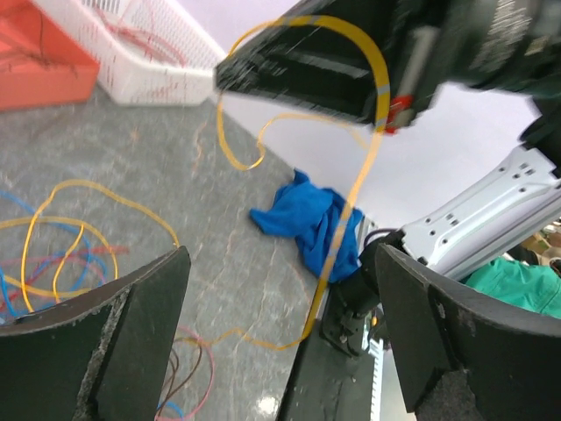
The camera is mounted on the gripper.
Measured sideways from the fingers, the position of the orange box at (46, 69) is 11.2 in left.
Seen from the camera, the orange box lies at a depth of 16.1 in.
